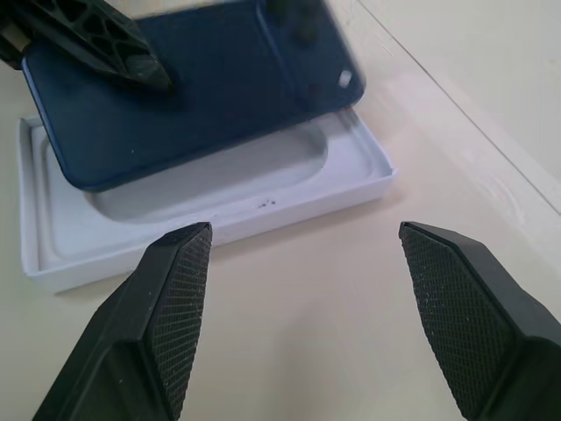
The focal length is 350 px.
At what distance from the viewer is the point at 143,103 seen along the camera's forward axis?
0.535 ft

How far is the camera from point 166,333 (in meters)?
0.064

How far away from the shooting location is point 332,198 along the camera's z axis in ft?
0.631

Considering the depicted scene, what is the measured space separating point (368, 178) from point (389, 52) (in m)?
0.154

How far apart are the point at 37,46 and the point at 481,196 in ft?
0.843

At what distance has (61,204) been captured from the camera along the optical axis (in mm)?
175

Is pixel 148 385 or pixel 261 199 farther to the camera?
pixel 261 199

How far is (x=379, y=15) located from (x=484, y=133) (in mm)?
163

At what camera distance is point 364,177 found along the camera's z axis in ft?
0.684

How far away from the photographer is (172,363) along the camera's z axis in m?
0.066

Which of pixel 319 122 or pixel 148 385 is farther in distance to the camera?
pixel 319 122

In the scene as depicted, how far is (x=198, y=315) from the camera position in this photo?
0.278 feet

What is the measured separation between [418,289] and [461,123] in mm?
213

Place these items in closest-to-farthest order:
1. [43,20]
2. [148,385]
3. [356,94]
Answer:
[148,385] < [43,20] < [356,94]

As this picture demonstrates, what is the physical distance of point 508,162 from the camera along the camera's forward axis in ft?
0.784

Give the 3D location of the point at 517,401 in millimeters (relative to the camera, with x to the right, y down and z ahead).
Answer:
(41, 33, 58)

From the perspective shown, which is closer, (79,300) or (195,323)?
(195,323)

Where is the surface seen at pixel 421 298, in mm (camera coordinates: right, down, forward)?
(38, 23, 89)

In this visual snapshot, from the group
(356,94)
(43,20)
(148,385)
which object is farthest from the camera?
(356,94)

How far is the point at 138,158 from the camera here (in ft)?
0.521

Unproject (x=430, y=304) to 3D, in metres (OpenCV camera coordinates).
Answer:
(0.037, 0.023, 0.083)

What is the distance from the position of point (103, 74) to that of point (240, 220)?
0.303 ft

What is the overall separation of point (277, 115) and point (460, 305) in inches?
5.43
